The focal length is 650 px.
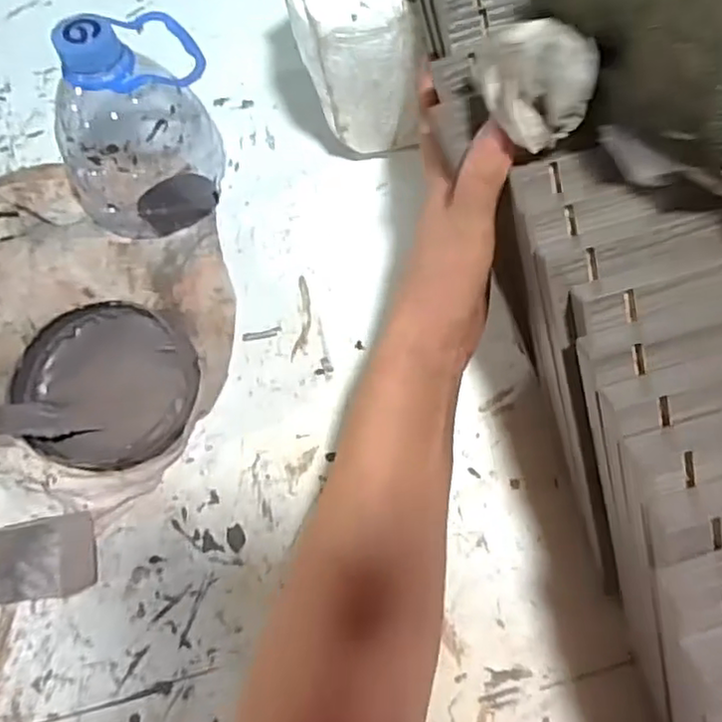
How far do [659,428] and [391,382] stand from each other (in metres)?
0.120

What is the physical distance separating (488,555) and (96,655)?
8.51 inches

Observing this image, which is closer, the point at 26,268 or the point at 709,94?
the point at 709,94

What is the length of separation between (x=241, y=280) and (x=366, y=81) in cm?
15.5

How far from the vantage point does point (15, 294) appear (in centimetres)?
44.1

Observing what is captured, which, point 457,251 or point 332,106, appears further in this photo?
point 332,106

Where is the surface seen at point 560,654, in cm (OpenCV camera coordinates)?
(10.5, 15.0, 35.4)

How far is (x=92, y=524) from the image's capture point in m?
0.406

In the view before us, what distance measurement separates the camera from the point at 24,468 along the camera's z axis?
1.361 feet

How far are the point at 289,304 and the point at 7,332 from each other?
17.4cm

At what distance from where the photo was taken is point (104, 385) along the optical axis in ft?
1.331

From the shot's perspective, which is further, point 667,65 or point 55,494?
point 55,494

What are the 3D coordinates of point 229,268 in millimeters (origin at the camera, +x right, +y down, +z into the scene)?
(-86, -64, 445)

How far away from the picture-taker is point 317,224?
0.442 metres

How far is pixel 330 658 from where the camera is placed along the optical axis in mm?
293

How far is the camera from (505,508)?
14.79 inches

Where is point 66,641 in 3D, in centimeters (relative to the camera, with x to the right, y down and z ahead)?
(-15.6, 14.7, 40.4)

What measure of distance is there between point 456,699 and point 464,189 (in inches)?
10.14

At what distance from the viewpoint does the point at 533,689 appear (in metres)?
0.352

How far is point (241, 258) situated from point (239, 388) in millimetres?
89

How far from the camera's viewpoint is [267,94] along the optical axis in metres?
0.477

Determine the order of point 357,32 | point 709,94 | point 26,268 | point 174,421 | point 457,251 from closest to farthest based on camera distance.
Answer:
point 709,94 < point 457,251 < point 357,32 < point 174,421 < point 26,268

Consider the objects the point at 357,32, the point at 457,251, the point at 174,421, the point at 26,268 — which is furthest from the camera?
the point at 26,268
